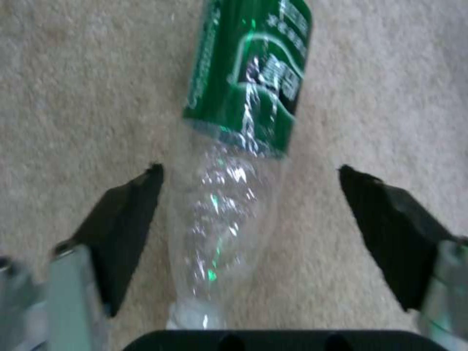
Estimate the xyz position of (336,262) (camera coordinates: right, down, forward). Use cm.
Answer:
(8.7, 5.5, 20.2)

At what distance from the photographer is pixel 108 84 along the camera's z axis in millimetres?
140

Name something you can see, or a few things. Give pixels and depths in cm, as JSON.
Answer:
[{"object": "bottle", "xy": [229, 195], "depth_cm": 11.5}]

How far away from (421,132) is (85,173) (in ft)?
0.963

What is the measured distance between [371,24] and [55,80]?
24.7 cm

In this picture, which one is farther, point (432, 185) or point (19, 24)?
point (432, 185)

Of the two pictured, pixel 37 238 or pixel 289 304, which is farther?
pixel 289 304

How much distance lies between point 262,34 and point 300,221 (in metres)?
0.121

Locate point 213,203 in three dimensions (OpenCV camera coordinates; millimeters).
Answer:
(-10, 10, 115)

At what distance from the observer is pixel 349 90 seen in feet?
0.675

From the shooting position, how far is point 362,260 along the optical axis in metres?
0.212

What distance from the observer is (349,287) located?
0.680ft

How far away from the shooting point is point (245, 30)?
100mm

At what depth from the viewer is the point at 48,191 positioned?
0.131 meters

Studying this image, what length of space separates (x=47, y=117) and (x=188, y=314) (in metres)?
0.111

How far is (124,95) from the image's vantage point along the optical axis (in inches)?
5.65

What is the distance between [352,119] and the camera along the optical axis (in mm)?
207

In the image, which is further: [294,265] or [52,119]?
[294,265]
